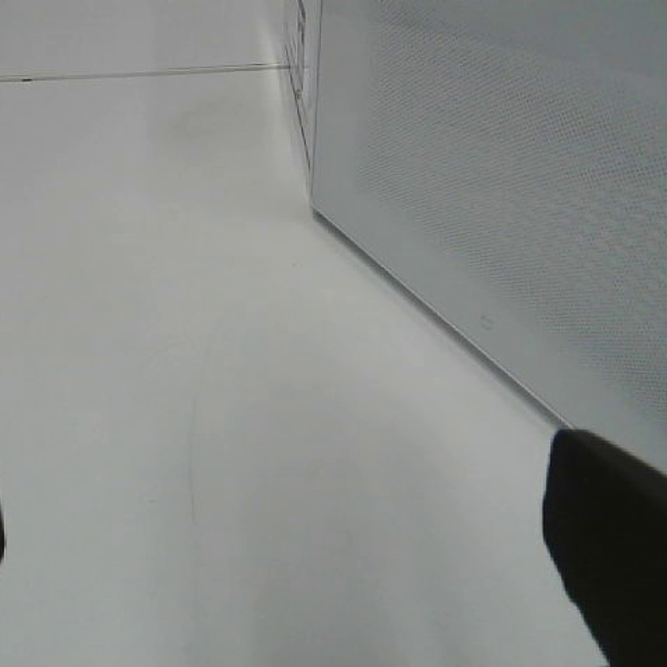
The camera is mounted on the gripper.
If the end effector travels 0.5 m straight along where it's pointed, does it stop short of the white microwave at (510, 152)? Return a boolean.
False

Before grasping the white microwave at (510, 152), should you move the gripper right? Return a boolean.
True

